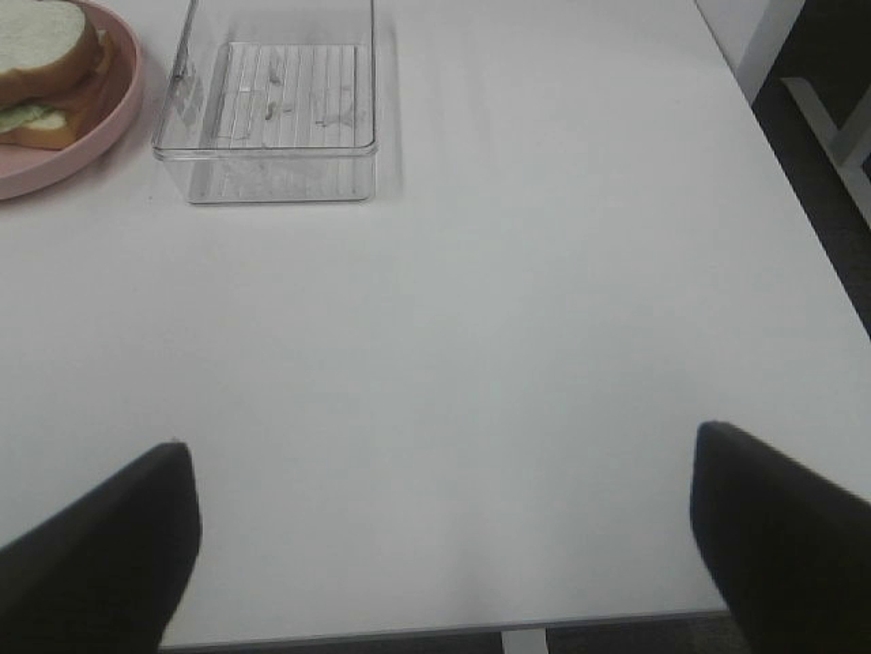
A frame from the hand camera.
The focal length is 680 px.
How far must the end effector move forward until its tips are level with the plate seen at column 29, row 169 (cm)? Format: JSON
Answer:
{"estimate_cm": 32.7}
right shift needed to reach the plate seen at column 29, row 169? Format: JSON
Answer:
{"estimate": false}
